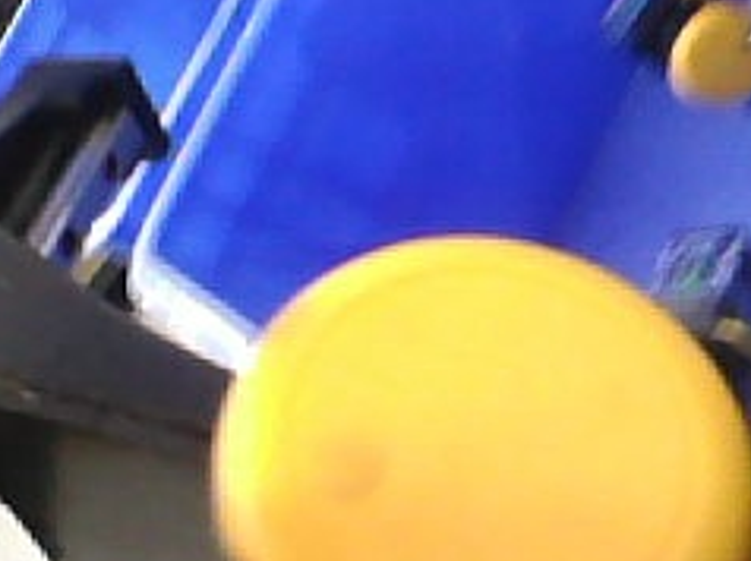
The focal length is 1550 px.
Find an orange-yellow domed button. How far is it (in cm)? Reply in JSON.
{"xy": [487, 477], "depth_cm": 10.5}
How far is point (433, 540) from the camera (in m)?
0.103
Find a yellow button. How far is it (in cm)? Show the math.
Position in the image: (721, 67)
Opposite edges: (721, 1), (721, 105)
Apparent size = 105 − 1 = 104 px
True size ≈ 3.9 cm
Depth = focal length × true size ÷ apparent size = 1550 × 3.9 ÷ 104 = 58.1 cm
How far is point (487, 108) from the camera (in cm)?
62.5
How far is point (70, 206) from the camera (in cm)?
21.8
